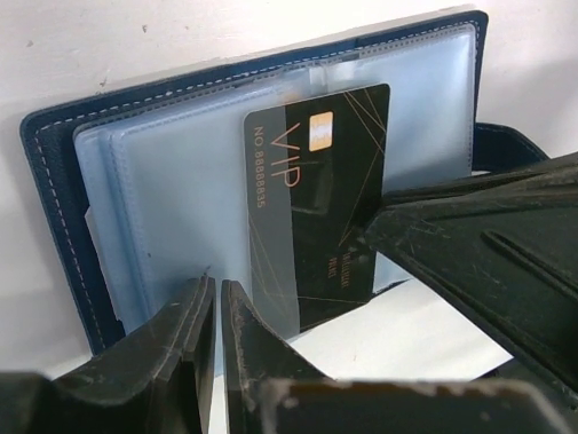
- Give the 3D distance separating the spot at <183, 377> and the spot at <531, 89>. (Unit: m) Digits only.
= 0.195
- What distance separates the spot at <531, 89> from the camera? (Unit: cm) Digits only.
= 22.1
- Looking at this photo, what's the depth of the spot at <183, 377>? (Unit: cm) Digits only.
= 9.2
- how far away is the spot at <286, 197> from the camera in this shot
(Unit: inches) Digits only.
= 5.9
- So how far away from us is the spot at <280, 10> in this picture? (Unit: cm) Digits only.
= 14.2
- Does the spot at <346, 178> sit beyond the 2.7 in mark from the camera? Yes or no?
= Yes.
